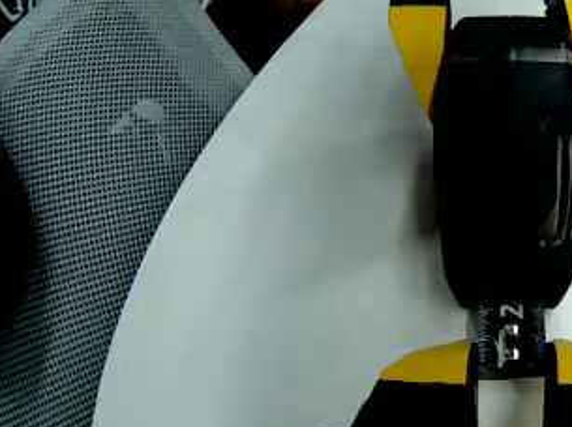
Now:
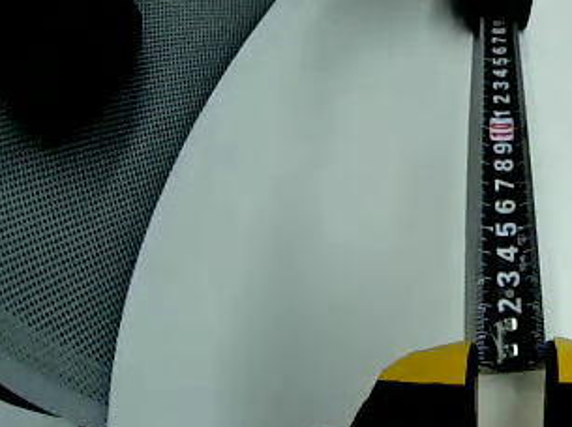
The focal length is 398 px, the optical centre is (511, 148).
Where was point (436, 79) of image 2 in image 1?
hidden
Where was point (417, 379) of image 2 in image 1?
on the gripper
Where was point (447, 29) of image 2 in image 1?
[428, 281]
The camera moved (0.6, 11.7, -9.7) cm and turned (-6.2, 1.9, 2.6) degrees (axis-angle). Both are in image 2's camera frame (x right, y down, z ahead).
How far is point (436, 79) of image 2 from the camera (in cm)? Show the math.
Same point in image 1: hidden, so can't triangulate
Depth by eye ≈ 21.9 cm
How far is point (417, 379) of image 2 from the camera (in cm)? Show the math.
Same point in image 1: it moves with the camera, so can't triangulate
Depth by eye ≈ 7.9 cm
